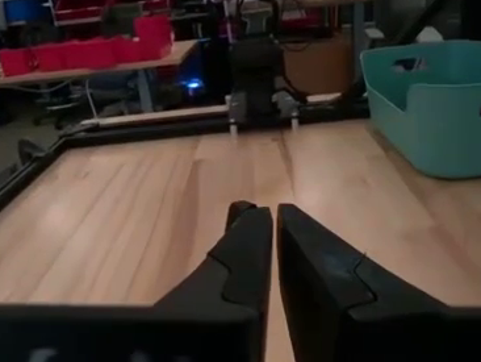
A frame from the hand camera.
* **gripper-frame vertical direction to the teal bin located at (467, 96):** down
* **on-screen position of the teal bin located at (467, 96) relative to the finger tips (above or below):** above
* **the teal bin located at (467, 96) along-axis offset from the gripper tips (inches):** 13.9
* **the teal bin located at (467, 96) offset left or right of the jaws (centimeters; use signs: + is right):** 23.3
